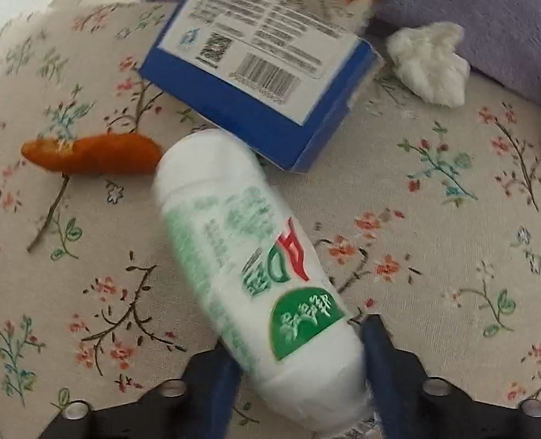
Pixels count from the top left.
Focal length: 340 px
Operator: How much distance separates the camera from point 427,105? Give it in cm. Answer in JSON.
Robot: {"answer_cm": 15.1}
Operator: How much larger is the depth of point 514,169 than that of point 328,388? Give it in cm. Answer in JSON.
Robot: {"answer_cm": 5.3}
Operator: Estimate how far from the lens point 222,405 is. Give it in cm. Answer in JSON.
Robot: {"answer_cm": 7.8}
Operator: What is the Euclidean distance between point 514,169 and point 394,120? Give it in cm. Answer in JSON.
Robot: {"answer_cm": 6.9}
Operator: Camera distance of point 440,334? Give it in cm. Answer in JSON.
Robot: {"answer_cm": 12.0}
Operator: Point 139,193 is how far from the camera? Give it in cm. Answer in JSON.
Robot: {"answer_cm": 14.5}
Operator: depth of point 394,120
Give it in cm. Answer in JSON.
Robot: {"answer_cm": 14.9}
